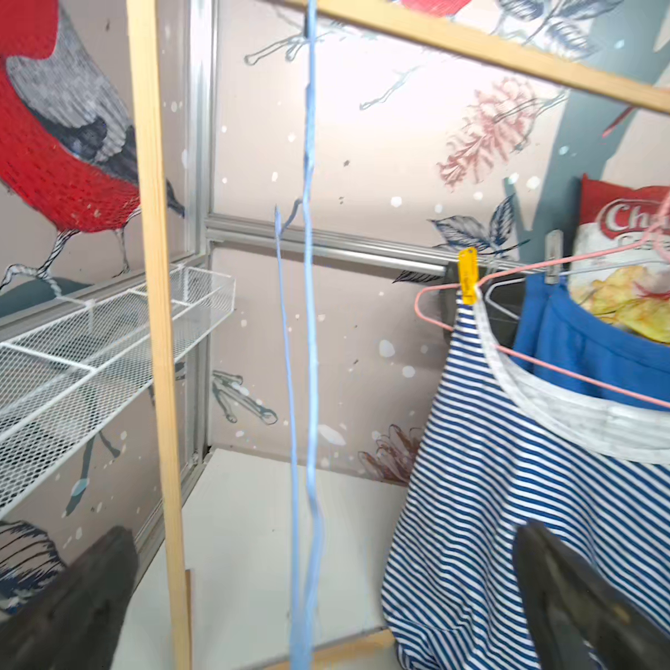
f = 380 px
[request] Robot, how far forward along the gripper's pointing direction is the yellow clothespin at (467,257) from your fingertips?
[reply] 12.7 in
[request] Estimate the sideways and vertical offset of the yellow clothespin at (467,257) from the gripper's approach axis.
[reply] 6.2 in right, 1.1 in down
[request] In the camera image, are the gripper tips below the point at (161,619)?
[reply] no
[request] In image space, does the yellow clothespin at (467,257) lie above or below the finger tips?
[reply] above
